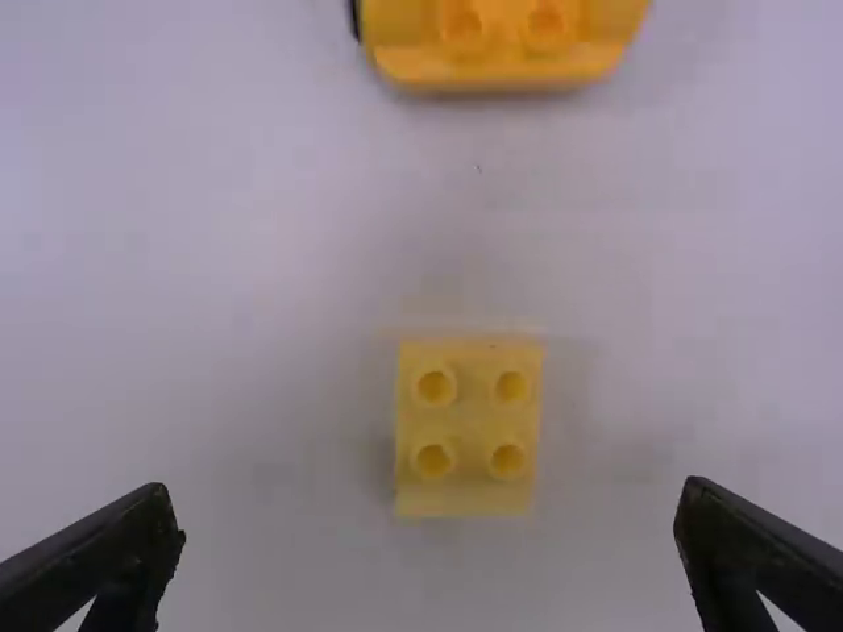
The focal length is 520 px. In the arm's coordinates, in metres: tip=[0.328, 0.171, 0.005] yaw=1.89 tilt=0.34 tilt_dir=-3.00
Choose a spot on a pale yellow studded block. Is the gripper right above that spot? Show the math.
Pale yellow studded block: at (466, 391)
Spot straight below the gripper: (421, 467)
Gap right in the picture ≈ 0.011 m
Gap up in the picture ≈ 0.016 m
Picture right, in the arm's axes = (cos(yaw), sin(yaw)) = (cos(1.89), sin(1.89)) = (-0.314, 0.949)
Picture up, in the arm's axes = (-sin(yaw), cos(yaw)) = (-0.949, -0.314)
Move = gap right * picture right + gap up * picture up = 0.011 * (-0.314, 0.949) + 0.016 * (-0.949, -0.314) = (-0.019, 0.005) m
New position = tip + move = (0.328, 0.171) + (-0.019, 0.005) = (0.309, 0.176) m
Distance to move = sqrt((-0.019)^2 + 0.005^2) = 0.01965 m
Lined up (within 0.02 m)? 0.01965 < 0.02, so yes
